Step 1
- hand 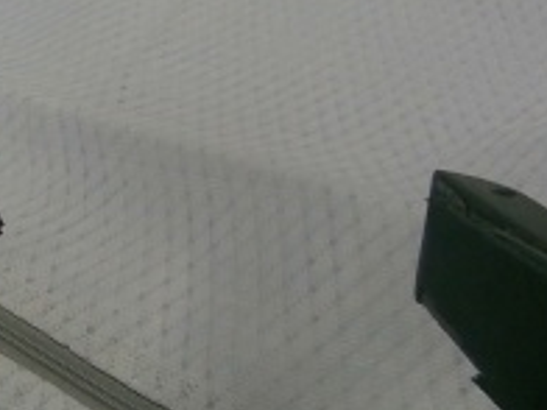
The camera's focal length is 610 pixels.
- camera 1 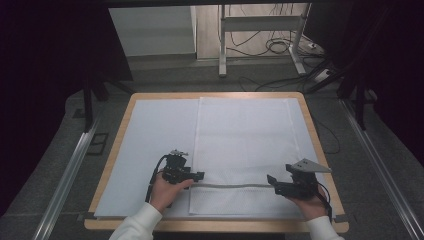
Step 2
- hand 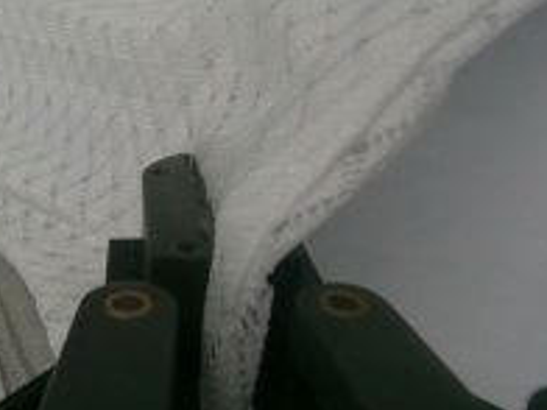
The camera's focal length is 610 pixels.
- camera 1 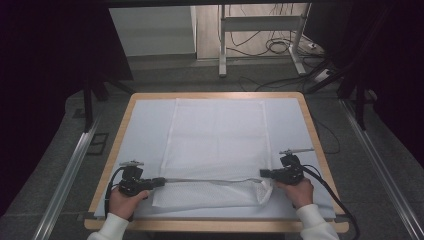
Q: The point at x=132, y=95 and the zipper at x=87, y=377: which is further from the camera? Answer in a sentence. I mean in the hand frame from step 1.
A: From the camera's viewpoint, the farther of the point at x=132, y=95 and the zipper at x=87, y=377 is the point at x=132, y=95.
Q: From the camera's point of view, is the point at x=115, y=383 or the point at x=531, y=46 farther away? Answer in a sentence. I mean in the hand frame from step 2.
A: Of the point at x=531, y=46 and the point at x=115, y=383, the one with the larger depth is the point at x=531, y=46.
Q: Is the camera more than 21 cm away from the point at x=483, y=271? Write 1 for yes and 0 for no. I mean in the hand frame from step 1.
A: 0
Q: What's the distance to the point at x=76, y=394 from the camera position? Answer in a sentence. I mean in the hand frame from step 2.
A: The camera sees the point at x=76, y=394 at a depth of 5.8 cm.
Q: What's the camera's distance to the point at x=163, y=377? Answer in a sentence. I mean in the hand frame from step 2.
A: The scene depth at the point at x=163, y=377 is 6.2 cm.
